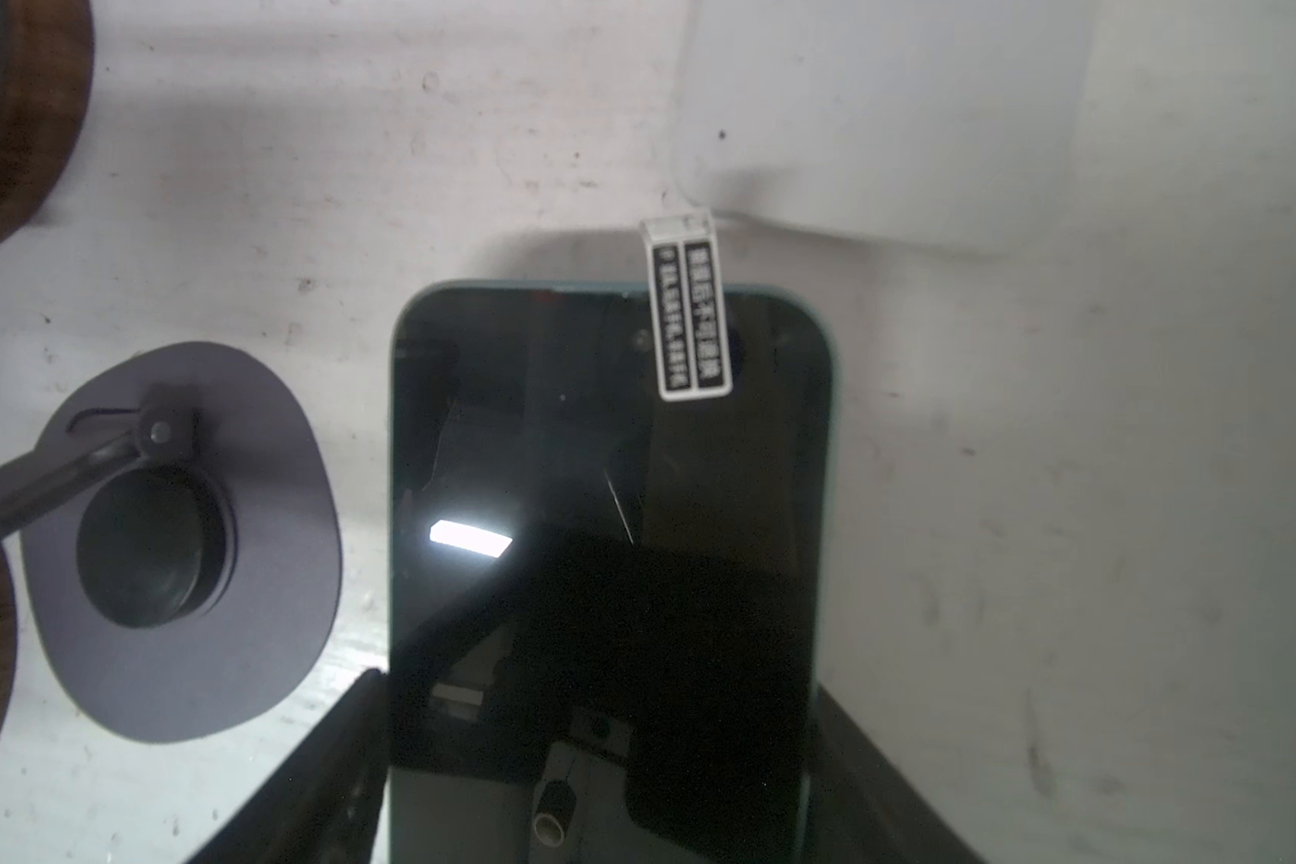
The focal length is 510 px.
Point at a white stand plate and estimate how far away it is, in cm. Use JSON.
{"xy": [888, 108], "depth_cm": 9.4}
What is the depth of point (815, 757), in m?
0.076
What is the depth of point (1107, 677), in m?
0.087
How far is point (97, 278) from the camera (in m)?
0.125
